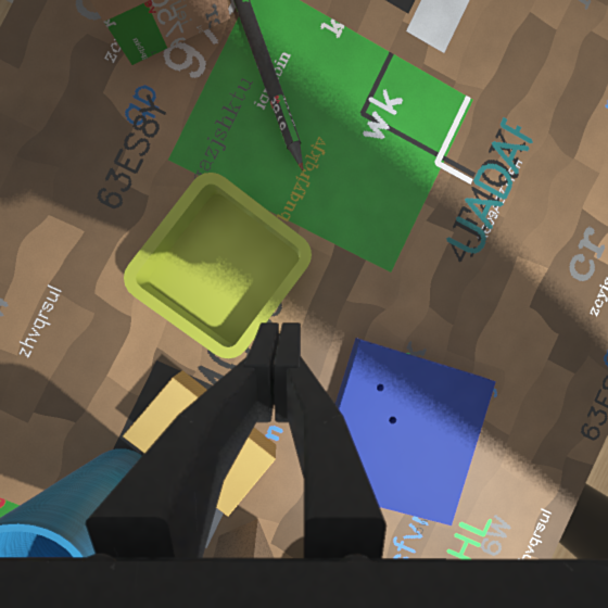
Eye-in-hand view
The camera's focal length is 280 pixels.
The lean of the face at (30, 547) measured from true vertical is 7 deg.
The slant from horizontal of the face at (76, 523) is 83 deg.
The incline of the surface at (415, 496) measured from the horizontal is 0 deg.
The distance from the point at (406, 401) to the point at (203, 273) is 17 centimeters.
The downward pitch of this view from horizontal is 86 deg.
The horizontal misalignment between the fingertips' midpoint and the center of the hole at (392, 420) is 10 centimeters.
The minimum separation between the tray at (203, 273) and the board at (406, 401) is 6 centimeters.
